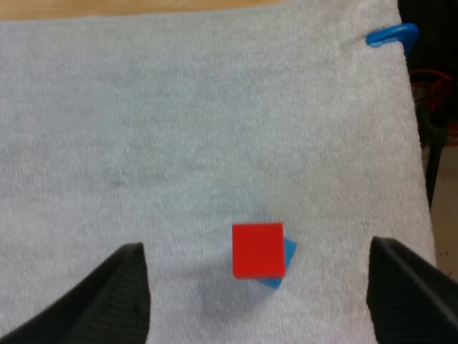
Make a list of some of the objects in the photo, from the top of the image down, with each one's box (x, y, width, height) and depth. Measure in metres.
1. blue plastic clamp: [366, 23, 53, 34]; 0.452 m
2. red cube: [233, 223, 53, 56]; 0.324 m

